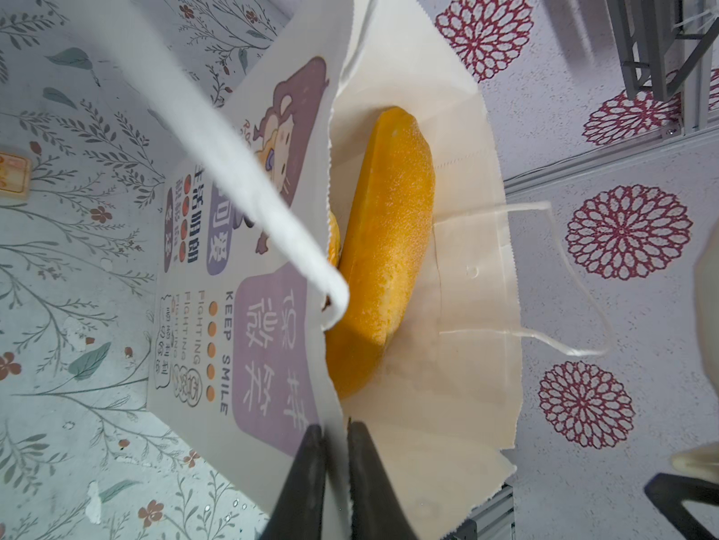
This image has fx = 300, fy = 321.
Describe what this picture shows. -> A gripper is at the edge of an open, printed paper bag with a long orange-yellow item inside, on a floral-patterned surface.
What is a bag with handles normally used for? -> It is used for holding and carrying things.
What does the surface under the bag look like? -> White with printed leaves and flowers
distance camera pixel x=145, y=522
A rough figure will do. -> 25 centimetres or so.
Find the depth of pixel x=412, y=106. A rough figure will do. -> 18 centimetres, roughly.
Say which is nearer to the lens: pixel x=370, y=267 or pixel x=82, y=415. -> That's pixel x=370, y=267.
Out of pixel x=593, y=269 and the long orange loaf at x=386, y=243, which is closer in? -> Should be the long orange loaf at x=386, y=243.
